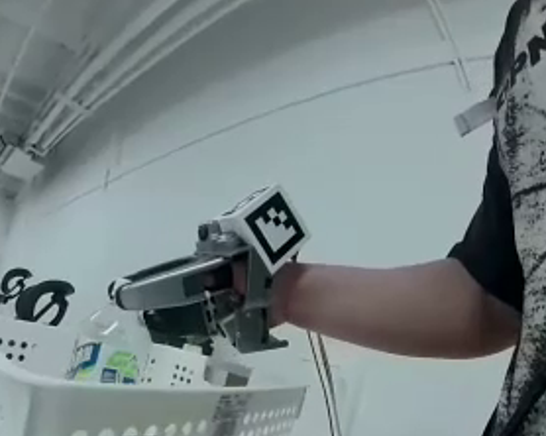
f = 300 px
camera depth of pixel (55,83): 9.2 ft
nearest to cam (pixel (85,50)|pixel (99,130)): Pixel (85,50)
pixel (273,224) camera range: 1.0 ft
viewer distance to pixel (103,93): 7.3 ft
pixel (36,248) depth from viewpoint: 10.0 ft
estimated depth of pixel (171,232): 5.6 ft
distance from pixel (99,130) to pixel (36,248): 5.9 ft
